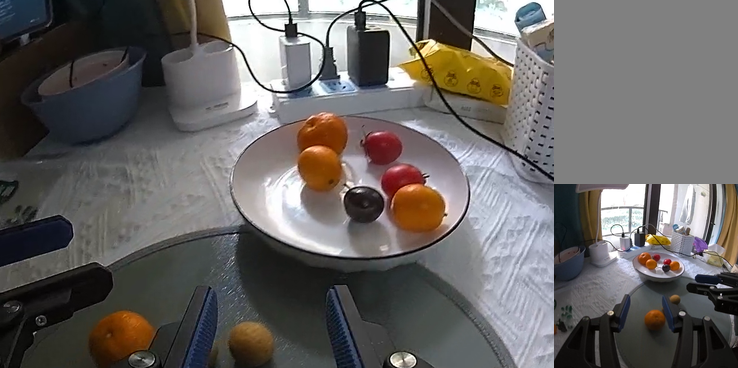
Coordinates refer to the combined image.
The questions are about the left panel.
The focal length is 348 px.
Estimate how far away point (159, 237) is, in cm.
25.9
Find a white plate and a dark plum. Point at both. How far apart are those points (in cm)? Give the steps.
White plate: pixel (265, 202), depth ≈ 26.1 cm
Dark plum: pixel (363, 203), depth ≈ 22.3 cm
Difference in the image plane ≈ 6.5 cm
Depth difference = 26.1 − 22.3 = 3.8 cm
Distance = √(difference in the image plane² + depth difference²) = √(6.5² + 3.8²) = 7.5 cm
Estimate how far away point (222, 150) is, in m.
0.342
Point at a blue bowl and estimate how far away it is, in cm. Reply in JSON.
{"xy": [84, 98], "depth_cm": 32.2}
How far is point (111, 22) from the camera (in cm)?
43.5
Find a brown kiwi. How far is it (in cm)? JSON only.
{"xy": [251, 343], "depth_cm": 16.5}
